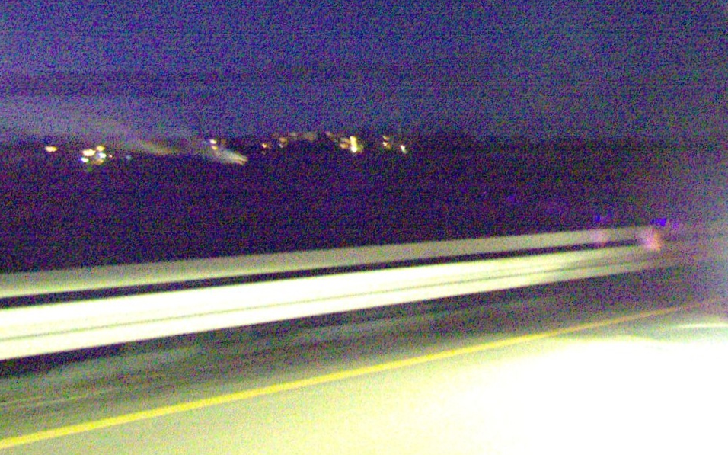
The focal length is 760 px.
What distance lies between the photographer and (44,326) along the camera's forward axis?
6803 cm

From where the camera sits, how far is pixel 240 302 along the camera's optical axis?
51222 millimetres

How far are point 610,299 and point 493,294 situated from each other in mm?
1437

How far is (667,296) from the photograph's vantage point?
30.9 ft

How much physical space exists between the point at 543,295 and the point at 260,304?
41.4m

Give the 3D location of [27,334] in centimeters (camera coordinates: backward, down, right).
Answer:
(-6634, 864, -2835)

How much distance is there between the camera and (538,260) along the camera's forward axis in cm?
818

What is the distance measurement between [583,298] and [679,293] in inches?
53.4

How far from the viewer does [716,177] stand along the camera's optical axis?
227 feet

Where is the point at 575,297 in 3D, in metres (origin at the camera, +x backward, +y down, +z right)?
(-9.40, 0.84, 2.65)

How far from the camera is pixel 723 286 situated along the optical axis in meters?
10.2

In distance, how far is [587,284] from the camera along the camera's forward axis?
30.8ft

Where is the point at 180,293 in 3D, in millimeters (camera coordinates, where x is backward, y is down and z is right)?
(-7225, 579, -1703)

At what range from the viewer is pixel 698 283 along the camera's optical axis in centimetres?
1058

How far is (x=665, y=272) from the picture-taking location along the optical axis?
1070 cm
